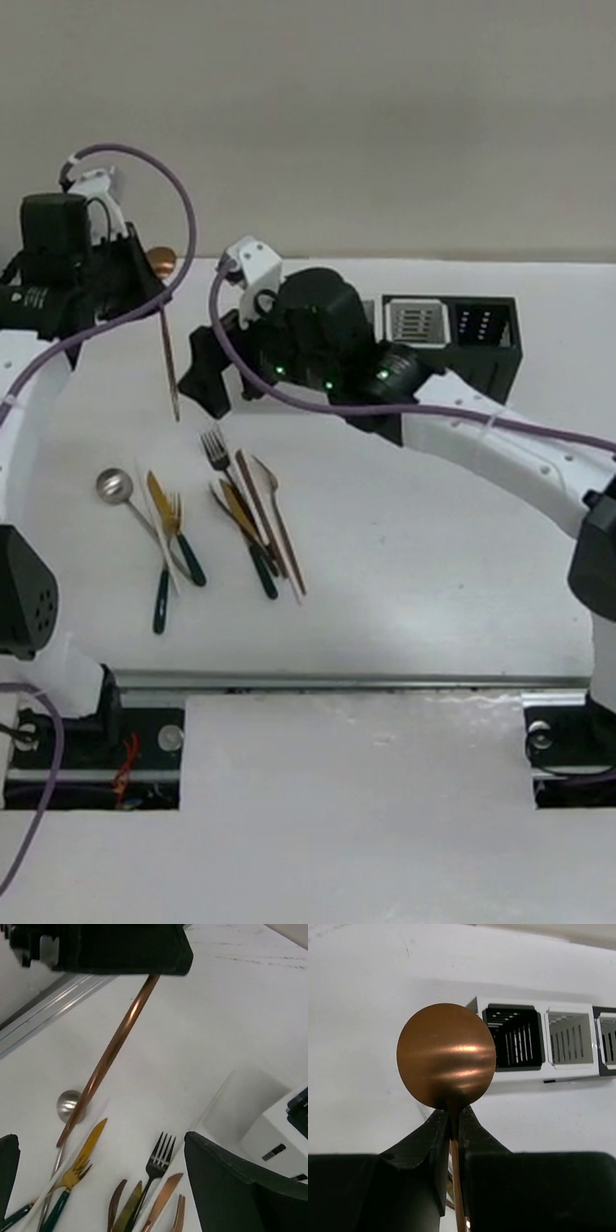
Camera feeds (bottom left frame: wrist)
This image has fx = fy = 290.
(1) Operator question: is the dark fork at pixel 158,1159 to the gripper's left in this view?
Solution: No.
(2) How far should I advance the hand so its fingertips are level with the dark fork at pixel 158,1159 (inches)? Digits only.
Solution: 4.3
